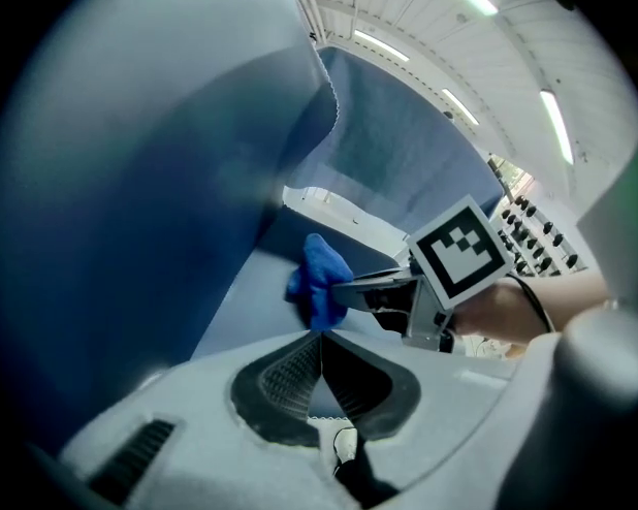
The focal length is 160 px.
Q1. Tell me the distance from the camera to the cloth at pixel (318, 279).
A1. 213 mm or so.

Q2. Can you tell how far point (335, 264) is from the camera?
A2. 221 mm, roughly.

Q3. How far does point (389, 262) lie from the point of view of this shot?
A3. 420 mm.

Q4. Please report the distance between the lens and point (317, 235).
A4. About 243 mm.

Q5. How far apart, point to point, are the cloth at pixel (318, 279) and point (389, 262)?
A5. The distance is about 289 mm.

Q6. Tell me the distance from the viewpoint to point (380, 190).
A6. The camera is 398 mm from point (380, 190).

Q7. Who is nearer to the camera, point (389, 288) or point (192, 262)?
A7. Point (192, 262), by the look of it.

